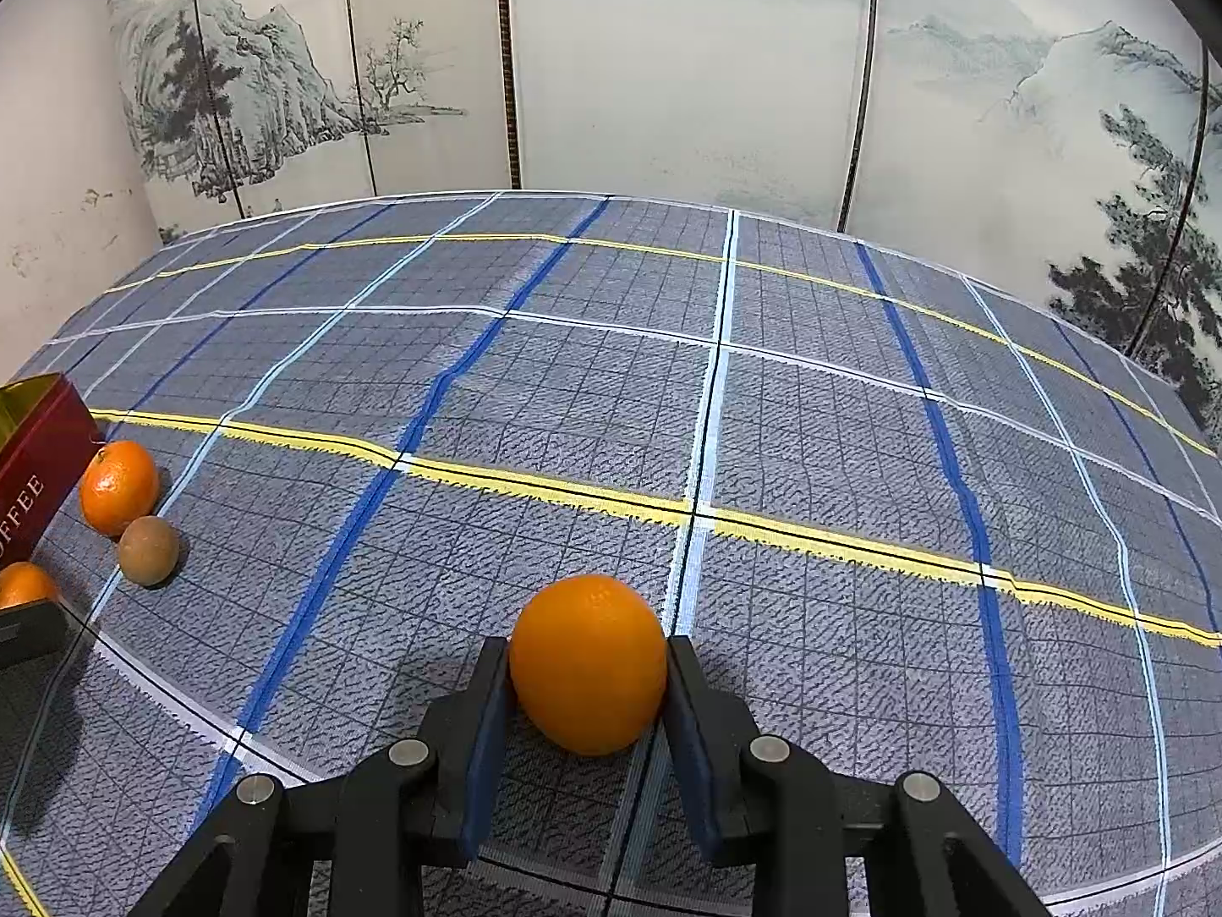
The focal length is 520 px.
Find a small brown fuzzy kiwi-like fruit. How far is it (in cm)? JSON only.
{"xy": [151, 546], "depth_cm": 13.2}
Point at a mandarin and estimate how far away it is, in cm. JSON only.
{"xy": [588, 645], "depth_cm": 9.8}
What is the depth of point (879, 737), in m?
0.110
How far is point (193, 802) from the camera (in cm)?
9.7
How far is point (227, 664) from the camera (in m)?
0.125
